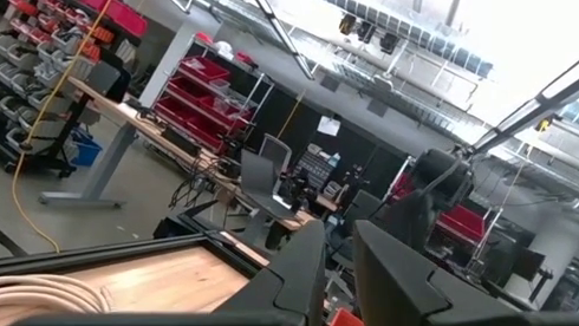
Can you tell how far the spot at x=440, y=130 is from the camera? 183.7 in.
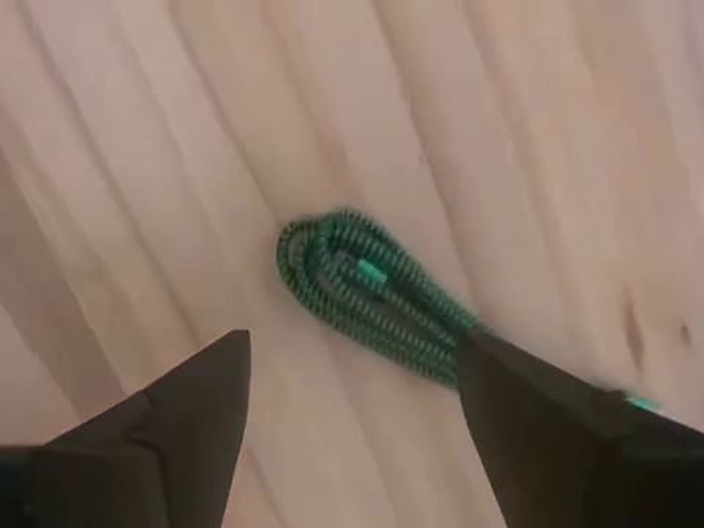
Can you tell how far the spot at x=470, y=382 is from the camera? 3.9 in.
